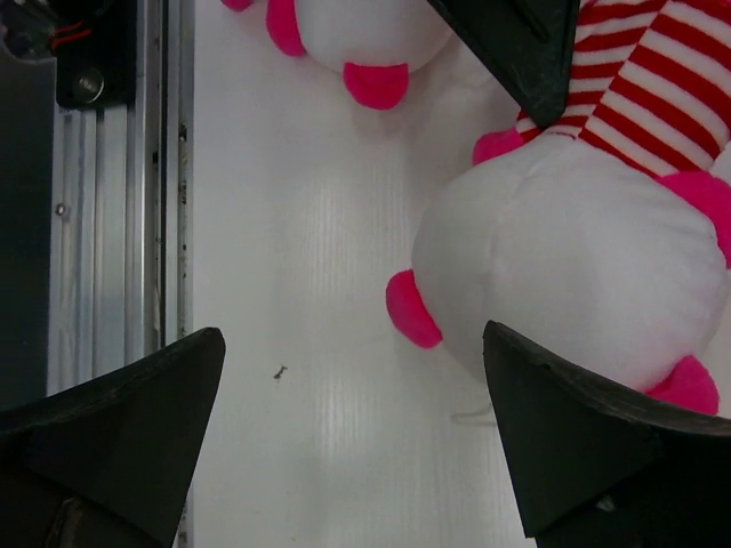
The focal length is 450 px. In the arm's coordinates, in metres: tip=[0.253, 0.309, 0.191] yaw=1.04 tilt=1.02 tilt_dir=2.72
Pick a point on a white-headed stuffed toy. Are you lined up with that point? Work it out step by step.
White-headed stuffed toy: at (585, 240)
Spot straight below the gripper: (404, 336)
Error right in the picture ≈ 0.078 m
Error up in the picture ≈ 0.031 m
Picture right, in the arm's axes = (cos(yaw), sin(yaw)) = (cos(1.04), sin(1.04)) = (0.506, 0.862)
Picture up, in the arm's axes = (-sin(yaw), cos(yaw)) = (-0.862, 0.506)
Move = error right * picture right + error up * picture up = 0.078 * (0.506, 0.862) + 0.031 * (-0.862, 0.506) = (0.013, 0.083) m
New position = tip + move = (0.253, 0.309) + (0.013, 0.083) = (0.266, 0.392) m
Length of the move = sqrt(0.013^2 + 0.083^2) = 0.084 m
Lined up (within 0.02 m)? 0.084 >= 0.02, so no
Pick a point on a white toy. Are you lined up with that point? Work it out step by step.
White toy: at (371, 40)
Spot straight below the gripper: (404, 336)
Error right in the picture ≈ -0.008 m
Error up in the picture ≈ 0.173 m
Picture right, in the arm's axes = (cos(yaw), sin(yaw)) = (cos(1.04), sin(1.04)) = (0.506, 0.862)
Picture up, in the arm's axes = (-sin(yaw), cos(yaw)) = (-0.862, 0.506)
Move = error right * picture right + error up * picture up = -0.008 * (0.506, 0.862) + 0.173 * (-0.862, 0.506) = (-0.153, 0.081) m
New position = tip + move = (0.253, 0.309) + (-0.153, 0.081) = (0.100, 0.390) m
Length of the move = sqrt((-0.153)^2 + 0.081^2) = 0.173 m
Lined up (within 0.02 m)? 0.173 >= 0.02, so no
